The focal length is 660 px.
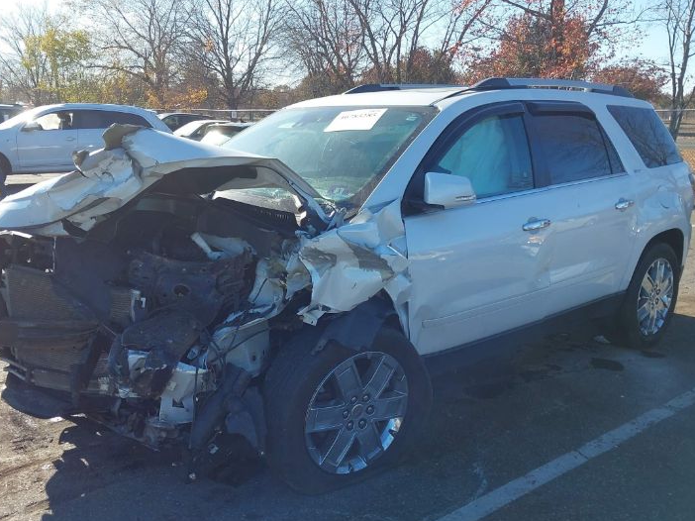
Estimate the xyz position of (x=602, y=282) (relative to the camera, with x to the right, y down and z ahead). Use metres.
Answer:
(1.83, 0.16, 4.81)

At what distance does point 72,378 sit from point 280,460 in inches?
40.4

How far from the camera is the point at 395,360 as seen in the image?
3.33 metres

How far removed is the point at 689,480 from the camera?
348cm

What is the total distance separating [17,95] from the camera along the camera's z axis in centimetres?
4622

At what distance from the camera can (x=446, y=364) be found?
12.4 ft

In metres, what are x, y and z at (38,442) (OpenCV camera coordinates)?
(-1.73, 1.01, 3.61)

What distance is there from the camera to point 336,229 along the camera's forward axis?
3.06 m

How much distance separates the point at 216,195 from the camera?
12.2 ft

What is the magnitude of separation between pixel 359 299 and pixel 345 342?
21 cm

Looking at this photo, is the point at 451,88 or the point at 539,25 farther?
the point at 539,25

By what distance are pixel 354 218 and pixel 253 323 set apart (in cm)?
71

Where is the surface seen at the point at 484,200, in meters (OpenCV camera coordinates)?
(0.79, -0.34, 3.83)

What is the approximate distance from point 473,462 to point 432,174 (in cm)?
156

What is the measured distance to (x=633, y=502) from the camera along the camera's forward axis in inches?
128

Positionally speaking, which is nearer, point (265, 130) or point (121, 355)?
point (121, 355)

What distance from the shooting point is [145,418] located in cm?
299

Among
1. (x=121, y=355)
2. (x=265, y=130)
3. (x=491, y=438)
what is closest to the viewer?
(x=121, y=355)

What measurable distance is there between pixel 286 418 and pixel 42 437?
1.65 metres

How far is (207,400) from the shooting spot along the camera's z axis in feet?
9.70

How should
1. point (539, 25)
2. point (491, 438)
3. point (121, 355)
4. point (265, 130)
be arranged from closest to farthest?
point (121, 355) < point (491, 438) < point (265, 130) < point (539, 25)

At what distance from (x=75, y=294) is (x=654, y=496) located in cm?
300

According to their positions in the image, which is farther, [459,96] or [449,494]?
[459,96]
